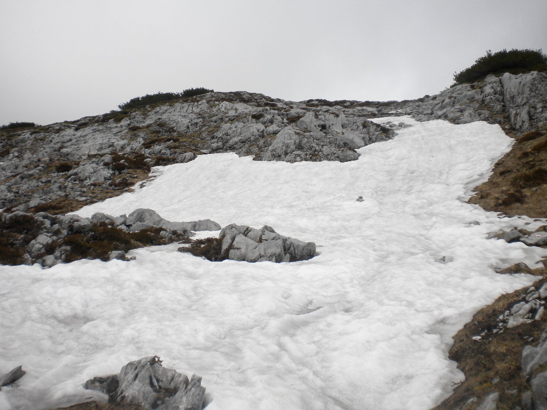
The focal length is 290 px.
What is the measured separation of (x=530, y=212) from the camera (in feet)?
47.3

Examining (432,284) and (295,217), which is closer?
(432,284)

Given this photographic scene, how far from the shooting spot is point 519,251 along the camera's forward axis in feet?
36.6

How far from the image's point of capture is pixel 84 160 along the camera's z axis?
117 feet

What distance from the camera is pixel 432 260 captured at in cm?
1191

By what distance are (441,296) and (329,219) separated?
9666 millimetres

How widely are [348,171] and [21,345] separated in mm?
24438

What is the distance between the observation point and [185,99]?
63219mm

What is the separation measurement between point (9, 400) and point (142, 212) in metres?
14.6

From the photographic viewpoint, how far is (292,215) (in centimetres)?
1959

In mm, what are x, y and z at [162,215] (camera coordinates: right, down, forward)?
(-8432, 789, 21641)

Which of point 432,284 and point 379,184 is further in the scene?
point 379,184

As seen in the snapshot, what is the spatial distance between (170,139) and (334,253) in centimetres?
3643

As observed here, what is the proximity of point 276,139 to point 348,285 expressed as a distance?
24762 mm

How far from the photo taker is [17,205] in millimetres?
27281

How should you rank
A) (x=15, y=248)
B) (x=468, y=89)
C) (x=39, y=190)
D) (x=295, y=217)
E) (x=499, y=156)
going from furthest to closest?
(x=468, y=89)
(x=39, y=190)
(x=499, y=156)
(x=295, y=217)
(x=15, y=248)

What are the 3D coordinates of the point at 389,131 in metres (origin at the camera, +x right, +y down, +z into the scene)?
(14.16, -8.95, 34.84)

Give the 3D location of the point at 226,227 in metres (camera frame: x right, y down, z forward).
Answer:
(-2.50, 1.20, 15.09)

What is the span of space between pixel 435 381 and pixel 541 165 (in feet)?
59.8

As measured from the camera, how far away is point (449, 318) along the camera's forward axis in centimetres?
820

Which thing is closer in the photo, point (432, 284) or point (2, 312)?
point (2, 312)

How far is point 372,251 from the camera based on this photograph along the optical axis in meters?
13.6

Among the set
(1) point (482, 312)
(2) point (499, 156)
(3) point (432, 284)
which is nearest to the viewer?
(1) point (482, 312)
